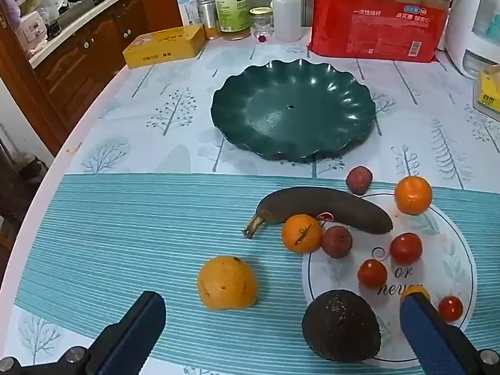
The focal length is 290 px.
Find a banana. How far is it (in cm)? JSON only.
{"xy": [323, 208], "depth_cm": 28.9}
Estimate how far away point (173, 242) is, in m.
0.304
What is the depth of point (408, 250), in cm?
26.2
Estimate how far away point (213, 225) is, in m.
0.314
